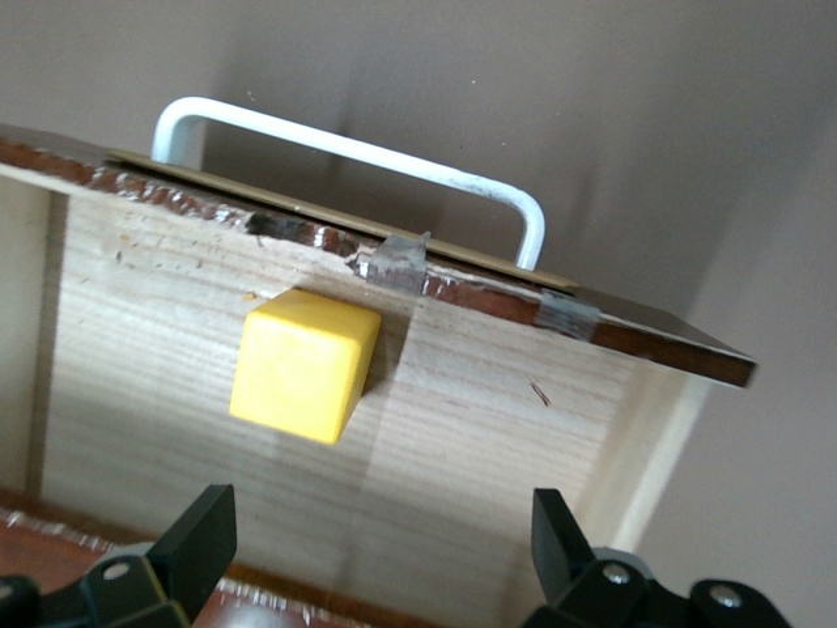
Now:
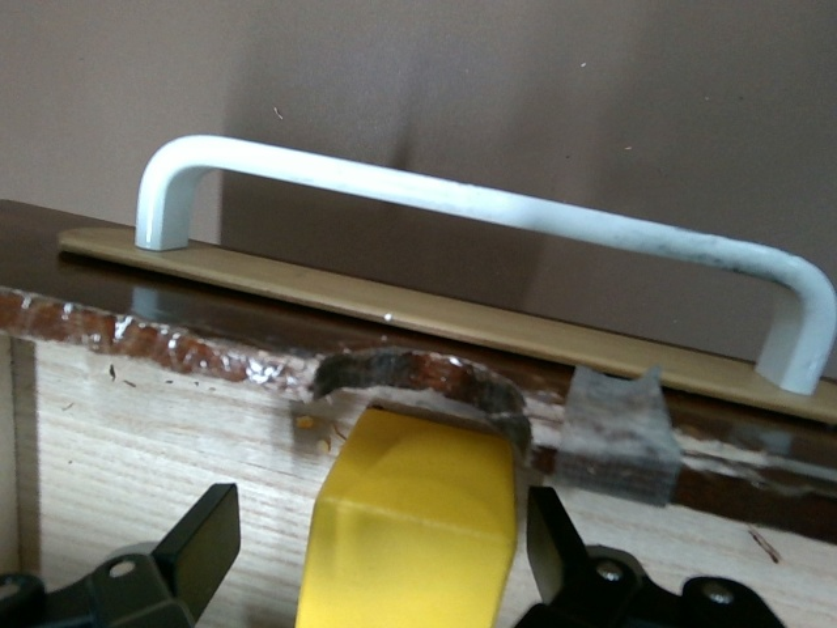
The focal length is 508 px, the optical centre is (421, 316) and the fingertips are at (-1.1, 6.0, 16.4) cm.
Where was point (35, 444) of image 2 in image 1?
[57, 308]
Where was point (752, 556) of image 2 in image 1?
[533, 401]
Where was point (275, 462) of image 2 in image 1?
[227, 326]
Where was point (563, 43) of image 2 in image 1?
[459, 64]
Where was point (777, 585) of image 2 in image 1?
[548, 422]
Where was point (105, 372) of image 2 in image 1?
[113, 257]
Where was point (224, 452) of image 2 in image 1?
[192, 317]
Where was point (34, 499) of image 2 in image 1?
[51, 350]
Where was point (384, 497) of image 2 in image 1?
[288, 316]
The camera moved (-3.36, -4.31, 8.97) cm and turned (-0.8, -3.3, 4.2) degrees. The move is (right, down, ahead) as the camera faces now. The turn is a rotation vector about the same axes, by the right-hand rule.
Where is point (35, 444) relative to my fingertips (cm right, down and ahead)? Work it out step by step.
Match in image 1: (57, 308)
Lens distortion: small
Corrected for the turn = (57, 308) rotated by (0.8, 3.3, -4.2) degrees = (100, 326)
Disparity in y = 326 - 444 = -118 px
Pixels from centre = 326 - 316 = 10 px
Depth = (focal length · move down - pixels from centre · move ahead) / disparity = (508 · (-4.31) - 10 · 8.97) / (-118) = (-2189.48 - 89.7) / (-118) = -2279.18 / (-118) = 19.3 cm
Right of the camera ≈ -14.9 cm
Down from the camera ≈ 4.9 cm
Offset = (right, down, depth) - fingertips = (-14.9, 4.9, 19.3) - (-1.1, 6.0, 16.4) = (-13.8, -1.1, 2.9) cm
Between the fingers? no
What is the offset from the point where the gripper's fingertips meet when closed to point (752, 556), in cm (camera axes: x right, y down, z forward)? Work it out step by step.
Match in image 1: (533, 401)
Lens distortion: small
Corrected for the turn = (533, 401) rotated by (0.8, 3.3, -4.2) degrees = (570, 385)
Disparity in x = 570 - 752 = -182 px
Pixels from centre = 570 - 421 = 149 px
Depth = (focal length · move right - pixels from centre · move ahead) / disparity = (508 · (-3.36) - 149 · 8.97) / (-182) = (-1706.88 - 1336.53) / (-182) = -3043.41 / (-182) = 16.7 cm
Right of the camera ≈ 11.0 cm
Down from the camera ≈ 8.1 cm
Offset = (right, down, depth) - fingertips = (11.0, 8.1, 16.7) - (-1.1, 6.0, 16.4) = (12.1, 2.1, 0.3) cm
Between the fingers? no
